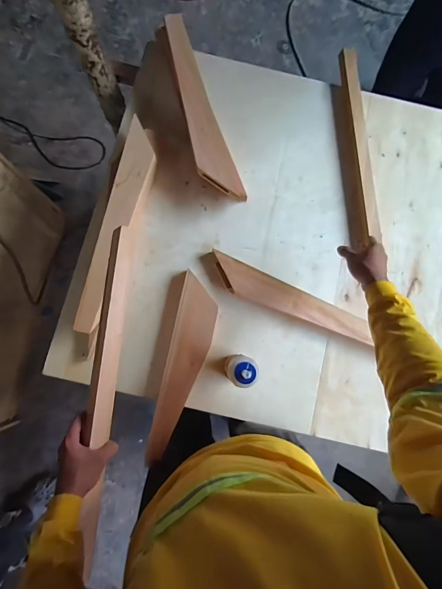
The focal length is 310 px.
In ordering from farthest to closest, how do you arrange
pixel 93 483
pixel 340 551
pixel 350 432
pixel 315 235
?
1. pixel 315 235
2. pixel 350 432
3. pixel 93 483
4. pixel 340 551

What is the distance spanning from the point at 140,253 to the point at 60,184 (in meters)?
1.012

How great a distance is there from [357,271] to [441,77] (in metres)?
0.931

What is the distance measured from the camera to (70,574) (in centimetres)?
41.1

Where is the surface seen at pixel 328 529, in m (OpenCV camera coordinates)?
(0.081, 0.176, 0.231)

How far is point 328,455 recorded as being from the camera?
1342 millimetres

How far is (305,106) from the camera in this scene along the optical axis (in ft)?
2.755

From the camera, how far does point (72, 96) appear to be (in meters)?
1.535

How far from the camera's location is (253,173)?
2.707 ft

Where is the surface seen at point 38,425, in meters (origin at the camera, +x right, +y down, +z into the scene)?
(-0.770, 0.551, 1.296)

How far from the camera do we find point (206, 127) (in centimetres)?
74.7

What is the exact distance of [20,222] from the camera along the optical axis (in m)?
1.145

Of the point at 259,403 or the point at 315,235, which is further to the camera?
the point at 315,235

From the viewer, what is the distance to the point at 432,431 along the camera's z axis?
1.061ft

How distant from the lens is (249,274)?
760 mm

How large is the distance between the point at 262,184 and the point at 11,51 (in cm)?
165.2

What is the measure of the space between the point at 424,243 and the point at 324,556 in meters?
0.821

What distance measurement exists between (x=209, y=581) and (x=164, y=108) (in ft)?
3.233

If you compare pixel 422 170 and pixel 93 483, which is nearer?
pixel 93 483

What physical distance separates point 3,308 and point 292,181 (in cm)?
110.1

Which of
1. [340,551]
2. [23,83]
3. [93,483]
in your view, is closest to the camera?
[340,551]

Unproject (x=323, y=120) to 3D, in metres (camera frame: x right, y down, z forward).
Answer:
(0.281, -0.477, 0.840)
